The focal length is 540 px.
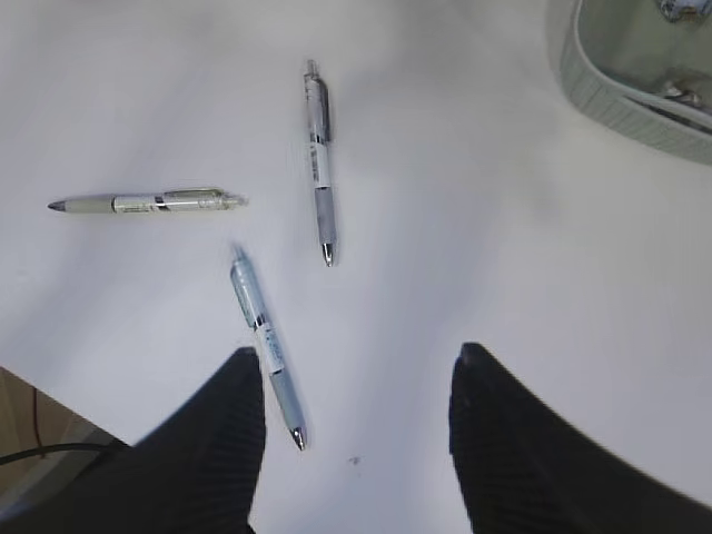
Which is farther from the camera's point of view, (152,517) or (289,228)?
(289,228)

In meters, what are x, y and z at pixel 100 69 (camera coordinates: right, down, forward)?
(-0.199, -0.137, 0.426)

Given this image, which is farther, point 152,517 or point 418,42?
point 418,42

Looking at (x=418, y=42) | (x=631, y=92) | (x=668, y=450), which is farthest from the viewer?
(x=418, y=42)

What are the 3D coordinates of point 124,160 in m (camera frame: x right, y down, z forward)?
(-0.178, -0.065, 0.417)

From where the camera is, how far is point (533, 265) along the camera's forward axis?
365 millimetres

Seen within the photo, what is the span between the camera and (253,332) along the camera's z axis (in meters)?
0.391

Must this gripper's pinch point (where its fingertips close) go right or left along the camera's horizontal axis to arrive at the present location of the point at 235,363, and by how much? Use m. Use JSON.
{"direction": "left", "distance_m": 0.023}

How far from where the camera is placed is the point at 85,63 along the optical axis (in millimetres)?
429

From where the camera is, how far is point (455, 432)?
115mm

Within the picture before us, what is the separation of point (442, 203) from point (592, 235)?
0.327 ft

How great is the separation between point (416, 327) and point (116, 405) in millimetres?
228

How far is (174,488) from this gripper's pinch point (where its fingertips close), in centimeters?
5.7

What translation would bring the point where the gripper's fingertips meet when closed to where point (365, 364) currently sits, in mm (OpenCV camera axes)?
(6, 56, 256)

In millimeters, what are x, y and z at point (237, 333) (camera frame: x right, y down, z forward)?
(-86, 62, 393)

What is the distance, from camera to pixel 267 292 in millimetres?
392

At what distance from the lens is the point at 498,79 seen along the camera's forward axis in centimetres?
37.8

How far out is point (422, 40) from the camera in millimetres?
389

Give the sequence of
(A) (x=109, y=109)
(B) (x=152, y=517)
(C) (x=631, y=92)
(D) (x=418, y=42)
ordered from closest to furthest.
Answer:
1. (B) (x=152, y=517)
2. (C) (x=631, y=92)
3. (D) (x=418, y=42)
4. (A) (x=109, y=109)

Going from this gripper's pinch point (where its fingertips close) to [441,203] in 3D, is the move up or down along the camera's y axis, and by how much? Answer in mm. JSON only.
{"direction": "up", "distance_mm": 55}

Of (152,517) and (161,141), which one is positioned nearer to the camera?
(152,517)

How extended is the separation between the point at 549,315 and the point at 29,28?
0.453 m

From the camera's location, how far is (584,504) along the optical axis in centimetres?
6.4

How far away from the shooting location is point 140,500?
0.216 feet

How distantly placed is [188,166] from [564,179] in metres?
0.268

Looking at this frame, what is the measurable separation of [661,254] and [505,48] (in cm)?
17.1

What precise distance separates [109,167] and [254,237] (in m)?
0.128
